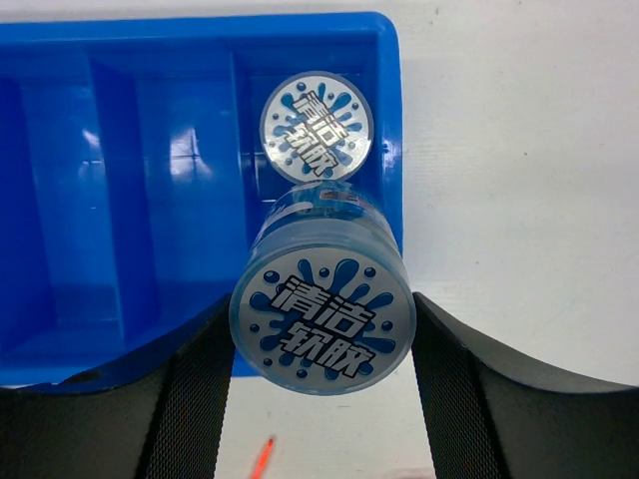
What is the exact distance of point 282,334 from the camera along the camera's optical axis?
0.440 ft

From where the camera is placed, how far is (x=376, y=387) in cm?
32.6

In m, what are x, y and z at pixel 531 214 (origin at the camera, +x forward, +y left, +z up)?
(0.305, -0.159, 0.025)

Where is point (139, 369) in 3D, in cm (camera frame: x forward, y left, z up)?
(7.7, 3.7, -2.4)

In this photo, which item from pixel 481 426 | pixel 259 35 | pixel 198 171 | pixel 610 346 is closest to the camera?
pixel 481 426

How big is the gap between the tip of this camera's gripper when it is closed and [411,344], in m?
0.037

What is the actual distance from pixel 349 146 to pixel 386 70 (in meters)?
0.043

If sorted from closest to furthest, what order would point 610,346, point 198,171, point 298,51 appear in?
point 298,51 < point 198,171 < point 610,346

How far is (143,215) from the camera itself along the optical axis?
282 millimetres

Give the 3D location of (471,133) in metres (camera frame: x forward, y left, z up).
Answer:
(0.292, -0.108, 0.084)

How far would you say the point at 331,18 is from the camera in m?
0.199

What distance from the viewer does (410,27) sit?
0.912ft

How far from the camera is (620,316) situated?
12.69 inches

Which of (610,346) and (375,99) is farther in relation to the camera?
(610,346)

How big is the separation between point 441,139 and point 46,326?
32.6 cm

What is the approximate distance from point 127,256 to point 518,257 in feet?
0.951

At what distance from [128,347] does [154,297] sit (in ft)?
0.166

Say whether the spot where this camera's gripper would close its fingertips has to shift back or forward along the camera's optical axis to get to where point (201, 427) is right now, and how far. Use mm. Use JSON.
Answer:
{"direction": "back", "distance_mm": 49}

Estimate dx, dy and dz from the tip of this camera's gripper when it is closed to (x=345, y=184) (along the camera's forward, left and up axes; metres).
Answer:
(0.030, -0.010, 0.046)

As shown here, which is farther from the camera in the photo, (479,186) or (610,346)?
(610,346)

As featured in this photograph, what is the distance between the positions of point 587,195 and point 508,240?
7.0 cm

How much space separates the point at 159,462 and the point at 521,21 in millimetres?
336

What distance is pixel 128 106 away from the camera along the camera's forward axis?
0.263m

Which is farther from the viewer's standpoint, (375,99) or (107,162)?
(107,162)

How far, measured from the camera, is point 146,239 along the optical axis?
0.286 meters

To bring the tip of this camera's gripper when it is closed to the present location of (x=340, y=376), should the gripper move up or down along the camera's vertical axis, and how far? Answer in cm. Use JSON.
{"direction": "down", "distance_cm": 3.0}

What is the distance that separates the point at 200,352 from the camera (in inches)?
3.95
